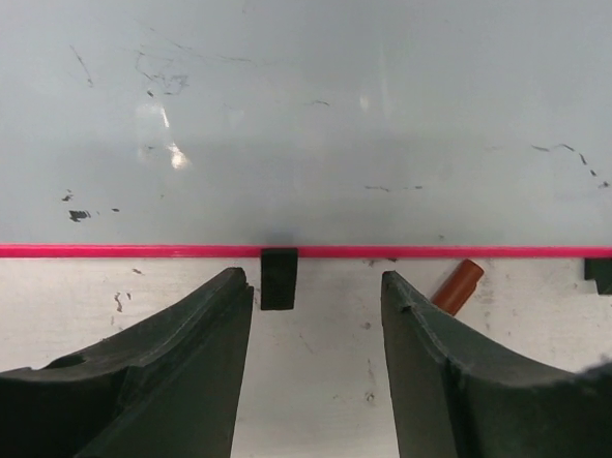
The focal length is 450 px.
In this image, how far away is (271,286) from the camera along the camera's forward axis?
0.537 feet

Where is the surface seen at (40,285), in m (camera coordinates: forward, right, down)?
(0.201, -0.116, 0.025)

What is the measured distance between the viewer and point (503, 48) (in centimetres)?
11.4

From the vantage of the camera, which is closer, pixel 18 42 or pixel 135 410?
pixel 135 410

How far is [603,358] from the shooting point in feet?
0.730

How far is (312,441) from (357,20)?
0.614 ft

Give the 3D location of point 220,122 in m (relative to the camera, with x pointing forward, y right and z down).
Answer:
(0.124, -0.023, -0.029)

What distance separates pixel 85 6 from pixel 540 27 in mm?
109

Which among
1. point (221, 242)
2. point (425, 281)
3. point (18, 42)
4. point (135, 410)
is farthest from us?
point (425, 281)

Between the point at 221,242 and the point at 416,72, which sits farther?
the point at 221,242

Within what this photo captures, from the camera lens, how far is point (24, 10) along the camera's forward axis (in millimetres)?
99

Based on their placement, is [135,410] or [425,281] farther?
[425,281]

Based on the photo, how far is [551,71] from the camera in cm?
12.0

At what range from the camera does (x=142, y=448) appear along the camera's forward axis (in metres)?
0.068

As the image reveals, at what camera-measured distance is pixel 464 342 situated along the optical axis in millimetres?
84

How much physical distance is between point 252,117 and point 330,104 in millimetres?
22

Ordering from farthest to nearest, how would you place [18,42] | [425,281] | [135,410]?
[425,281]
[18,42]
[135,410]

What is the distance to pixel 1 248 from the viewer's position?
149 mm

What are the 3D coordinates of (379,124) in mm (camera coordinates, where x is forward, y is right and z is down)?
(128, 21, -30)

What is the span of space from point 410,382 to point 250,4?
90 millimetres

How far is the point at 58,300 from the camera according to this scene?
7.94 inches

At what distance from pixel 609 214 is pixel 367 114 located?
0.377 ft
